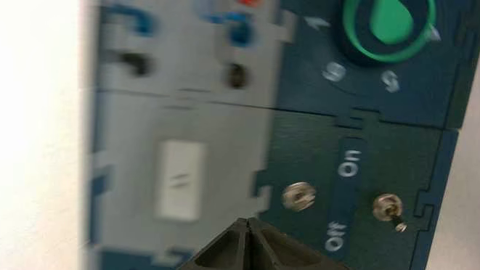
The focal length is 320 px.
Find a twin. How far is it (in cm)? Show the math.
Location: (388, 209)
Endpoints: (374, 216), (401, 210)
Apparent size = √((401 − 374)² + (216 − 210)²) = 28 px
Real size ≈ 1.6 cm
Distance = focal length × real size / apparent size = 320 × 1.6 / 28 = 18.3 cm
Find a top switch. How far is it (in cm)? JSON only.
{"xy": [299, 196], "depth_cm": 19.4}
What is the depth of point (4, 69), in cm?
27.5
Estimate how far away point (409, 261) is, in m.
0.198
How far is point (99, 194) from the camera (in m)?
0.200
